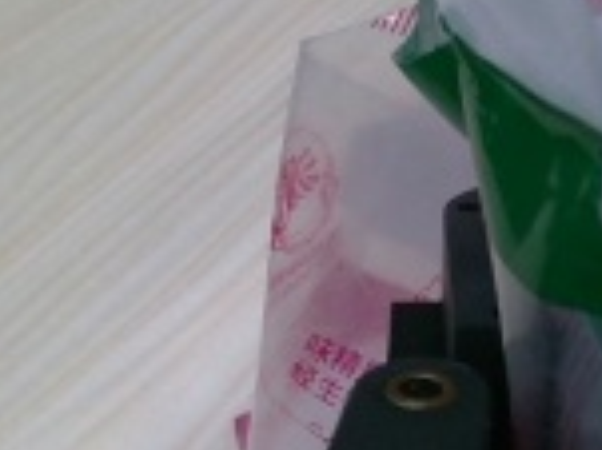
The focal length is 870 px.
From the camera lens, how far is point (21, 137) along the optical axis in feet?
1.157

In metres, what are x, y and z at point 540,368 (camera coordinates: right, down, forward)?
(0.022, 0.013, 0.076)

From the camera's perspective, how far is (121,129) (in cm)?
35.0

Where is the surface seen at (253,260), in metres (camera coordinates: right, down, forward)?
(-0.015, 0.012, 0.303)

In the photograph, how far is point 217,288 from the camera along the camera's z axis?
298 mm

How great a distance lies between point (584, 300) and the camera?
0.226 ft

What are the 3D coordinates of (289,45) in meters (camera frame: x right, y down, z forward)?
(-0.003, -0.074, 0.370)

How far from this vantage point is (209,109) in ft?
1.154

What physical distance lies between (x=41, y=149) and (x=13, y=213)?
0.031 meters

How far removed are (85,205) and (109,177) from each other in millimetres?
14

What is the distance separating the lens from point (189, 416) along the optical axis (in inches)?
10.64

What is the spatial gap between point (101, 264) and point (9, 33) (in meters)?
0.135

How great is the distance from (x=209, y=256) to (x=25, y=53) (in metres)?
0.137

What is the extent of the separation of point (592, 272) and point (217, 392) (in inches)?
8.54

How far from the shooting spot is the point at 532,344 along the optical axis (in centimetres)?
7.6

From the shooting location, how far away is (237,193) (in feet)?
1.060

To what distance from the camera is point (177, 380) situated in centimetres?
27.9
